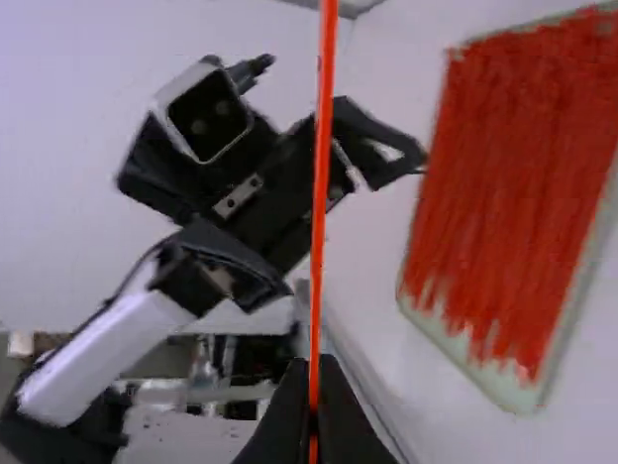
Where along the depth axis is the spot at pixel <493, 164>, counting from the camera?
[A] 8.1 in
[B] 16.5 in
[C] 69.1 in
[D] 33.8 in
B
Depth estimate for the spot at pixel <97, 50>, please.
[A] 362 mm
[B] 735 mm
B
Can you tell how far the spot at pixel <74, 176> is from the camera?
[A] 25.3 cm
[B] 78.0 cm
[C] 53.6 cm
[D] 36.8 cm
B
